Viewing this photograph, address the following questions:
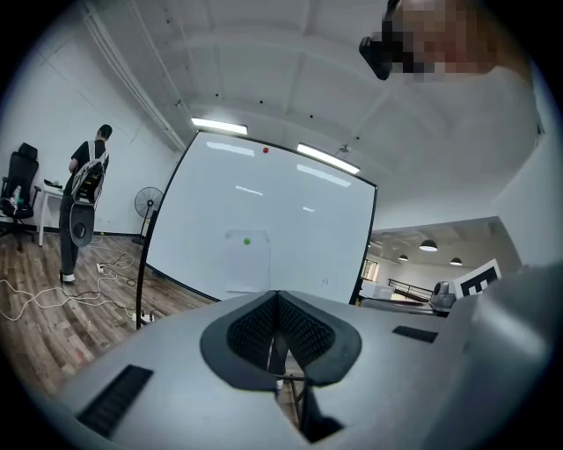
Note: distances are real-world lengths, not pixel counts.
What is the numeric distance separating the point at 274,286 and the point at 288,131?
3.124 metres

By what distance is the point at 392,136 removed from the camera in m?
1.843

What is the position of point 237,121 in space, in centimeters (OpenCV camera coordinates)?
(-102.3, -240.8, 253.5)

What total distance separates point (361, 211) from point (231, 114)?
130.72 inches

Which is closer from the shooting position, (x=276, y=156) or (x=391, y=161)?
(x=276, y=156)

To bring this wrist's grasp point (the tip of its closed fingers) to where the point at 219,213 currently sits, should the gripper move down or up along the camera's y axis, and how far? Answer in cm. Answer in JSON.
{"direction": "up", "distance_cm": 11.2}

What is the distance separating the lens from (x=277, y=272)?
1.988ft

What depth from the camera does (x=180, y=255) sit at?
56.2cm

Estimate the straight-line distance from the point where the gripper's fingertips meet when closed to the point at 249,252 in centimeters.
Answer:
52.0

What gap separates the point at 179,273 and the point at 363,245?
987 mm

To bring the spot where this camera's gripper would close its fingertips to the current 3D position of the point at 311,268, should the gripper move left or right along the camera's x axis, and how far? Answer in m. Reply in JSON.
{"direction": "right", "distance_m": 0.142}

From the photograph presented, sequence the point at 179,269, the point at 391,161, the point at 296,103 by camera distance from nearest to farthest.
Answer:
1. the point at 179,269
2. the point at 296,103
3. the point at 391,161

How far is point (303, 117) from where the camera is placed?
86.79 inches

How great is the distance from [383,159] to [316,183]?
3.096 metres

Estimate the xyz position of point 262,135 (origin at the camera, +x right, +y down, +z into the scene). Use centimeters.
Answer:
(-45.2, -217.8, 284.9)

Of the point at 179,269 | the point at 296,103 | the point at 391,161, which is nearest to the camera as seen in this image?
the point at 179,269

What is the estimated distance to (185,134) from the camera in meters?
2.716

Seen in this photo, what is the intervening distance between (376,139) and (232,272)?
3.286 metres

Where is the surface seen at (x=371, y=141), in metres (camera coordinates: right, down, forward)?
(1.885, -1.744, 2.185)

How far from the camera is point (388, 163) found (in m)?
2.478

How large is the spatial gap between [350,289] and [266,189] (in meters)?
0.696

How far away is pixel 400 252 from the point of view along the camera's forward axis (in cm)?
376.4

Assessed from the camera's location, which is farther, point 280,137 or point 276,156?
point 280,137

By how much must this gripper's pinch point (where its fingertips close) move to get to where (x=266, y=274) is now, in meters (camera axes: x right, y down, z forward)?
(-0.075, 0.179, 0.489)

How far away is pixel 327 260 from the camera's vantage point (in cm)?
63.8

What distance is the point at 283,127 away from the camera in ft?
8.299

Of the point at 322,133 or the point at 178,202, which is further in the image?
the point at 322,133
